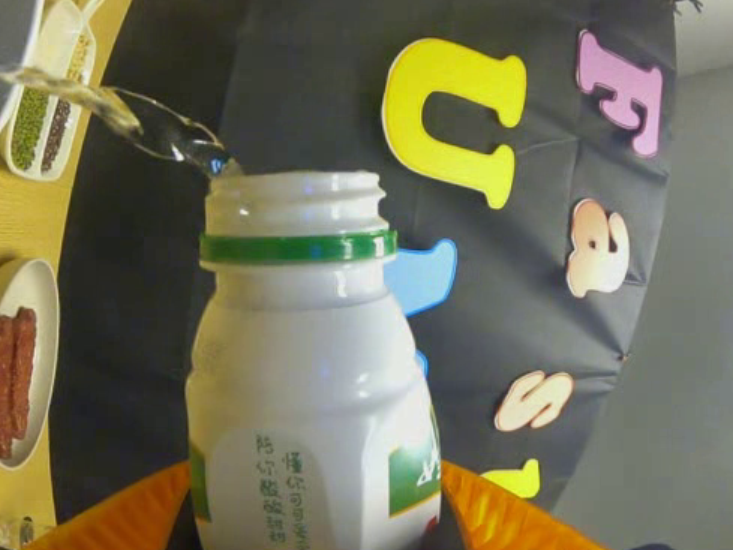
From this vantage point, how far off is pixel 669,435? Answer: about 50.0 inches
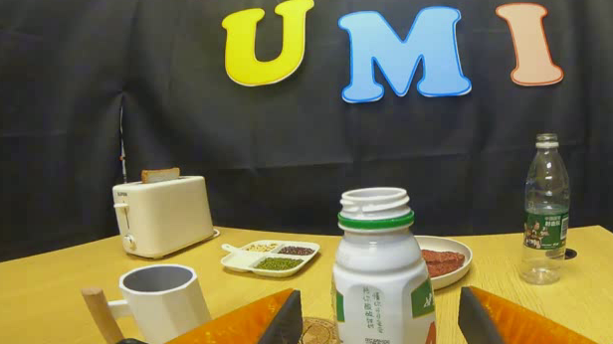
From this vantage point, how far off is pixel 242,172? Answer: about 39.4 inches
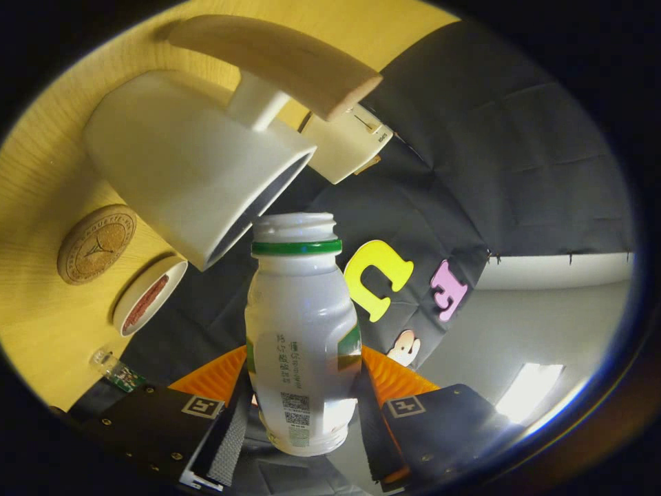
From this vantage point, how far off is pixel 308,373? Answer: about 3.4 inches
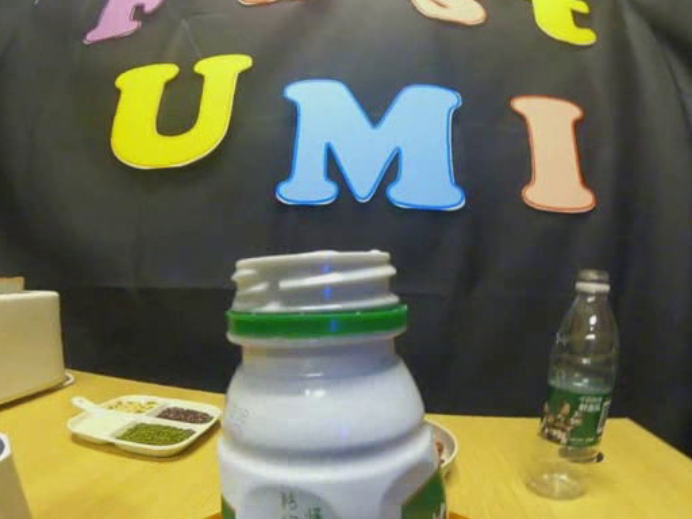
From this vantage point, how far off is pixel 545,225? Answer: about 29.9 inches
